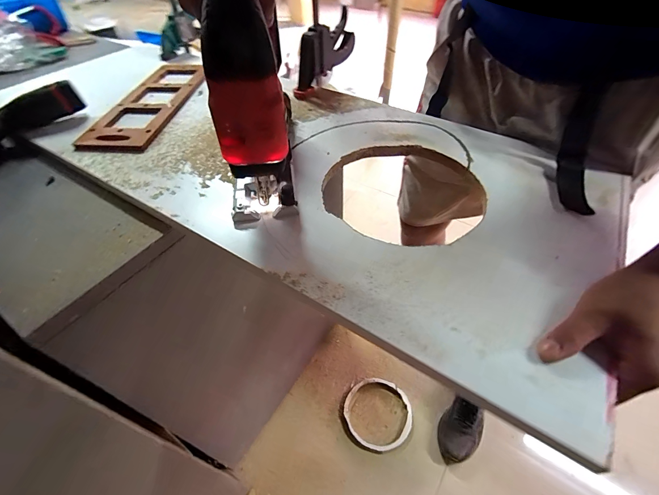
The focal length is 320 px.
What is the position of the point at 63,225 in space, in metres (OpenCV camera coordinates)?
(-0.336, -0.028, 0.408)

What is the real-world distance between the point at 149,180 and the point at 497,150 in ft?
1.59

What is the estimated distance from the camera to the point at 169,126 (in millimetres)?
521

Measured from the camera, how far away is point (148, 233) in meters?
0.39

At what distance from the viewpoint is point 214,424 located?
2.219 feet

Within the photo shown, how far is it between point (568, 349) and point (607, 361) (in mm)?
37

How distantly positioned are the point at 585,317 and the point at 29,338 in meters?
0.50

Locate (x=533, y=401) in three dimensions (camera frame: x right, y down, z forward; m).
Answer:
(0.153, 0.115, 0.242)

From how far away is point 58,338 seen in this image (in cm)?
32.8

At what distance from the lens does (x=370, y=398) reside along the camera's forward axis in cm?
96.7

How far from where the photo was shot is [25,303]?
32.7 cm

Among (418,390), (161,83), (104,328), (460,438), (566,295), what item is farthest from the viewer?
(418,390)

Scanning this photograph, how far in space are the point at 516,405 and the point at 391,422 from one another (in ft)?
2.58

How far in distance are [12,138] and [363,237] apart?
58.3cm

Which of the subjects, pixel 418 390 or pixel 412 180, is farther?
pixel 418 390

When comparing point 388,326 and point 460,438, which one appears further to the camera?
point 460,438

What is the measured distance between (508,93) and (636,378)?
0.39m

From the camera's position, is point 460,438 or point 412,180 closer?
point 412,180

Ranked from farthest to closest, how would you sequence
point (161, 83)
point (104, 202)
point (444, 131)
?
point (161, 83), point (444, 131), point (104, 202)

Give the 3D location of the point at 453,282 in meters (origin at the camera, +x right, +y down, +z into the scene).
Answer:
(0.122, 0.034, 0.317)

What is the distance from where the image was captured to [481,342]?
27.4cm

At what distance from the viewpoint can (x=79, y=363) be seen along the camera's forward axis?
14.28 inches

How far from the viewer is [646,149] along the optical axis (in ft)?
1.34
